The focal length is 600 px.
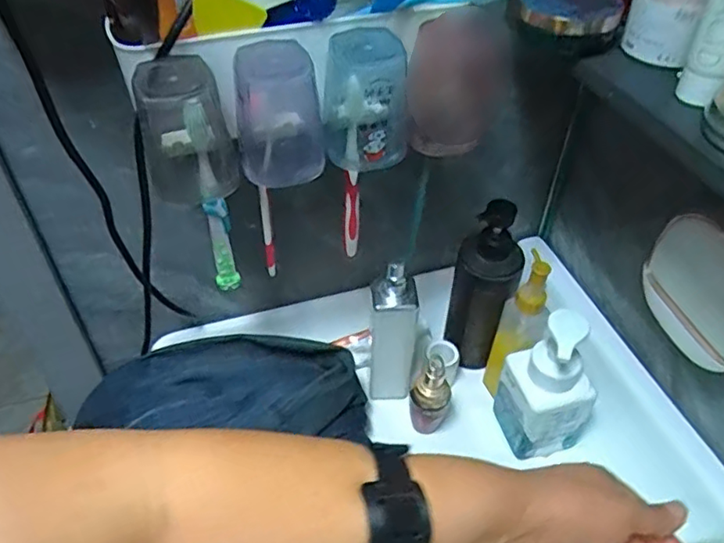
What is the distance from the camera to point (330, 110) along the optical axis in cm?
44.7

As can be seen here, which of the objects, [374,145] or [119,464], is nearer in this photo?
[119,464]

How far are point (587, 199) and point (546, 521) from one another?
0.421 meters

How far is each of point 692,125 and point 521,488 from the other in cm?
24.8

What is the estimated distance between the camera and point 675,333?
51.3 cm

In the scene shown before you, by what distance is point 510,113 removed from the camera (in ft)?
2.014

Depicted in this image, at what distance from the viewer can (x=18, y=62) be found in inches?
17.82

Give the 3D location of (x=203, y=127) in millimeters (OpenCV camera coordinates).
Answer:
(-108, -97, 408)

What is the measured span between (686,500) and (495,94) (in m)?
0.514

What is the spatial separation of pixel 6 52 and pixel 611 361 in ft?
2.289

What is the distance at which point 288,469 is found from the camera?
287 mm

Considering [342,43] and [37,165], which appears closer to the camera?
[342,43]

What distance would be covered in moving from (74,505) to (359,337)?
0.487m

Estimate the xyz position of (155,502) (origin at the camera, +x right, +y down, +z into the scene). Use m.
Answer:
(-0.086, 0.096, 0.251)

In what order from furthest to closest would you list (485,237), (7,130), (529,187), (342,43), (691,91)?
(529,187), (485,237), (7,130), (342,43), (691,91)

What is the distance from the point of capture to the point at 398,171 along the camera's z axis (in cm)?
63.2

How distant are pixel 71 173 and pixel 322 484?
1.265ft

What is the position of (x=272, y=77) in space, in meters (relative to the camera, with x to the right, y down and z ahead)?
(-0.057, -0.124, 0.382)

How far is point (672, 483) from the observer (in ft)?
2.321

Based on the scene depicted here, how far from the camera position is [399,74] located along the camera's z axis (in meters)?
0.396

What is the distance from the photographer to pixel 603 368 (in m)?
0.747

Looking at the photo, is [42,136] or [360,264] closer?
[42,136]

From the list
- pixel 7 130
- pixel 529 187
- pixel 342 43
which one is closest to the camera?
pixel 342 43
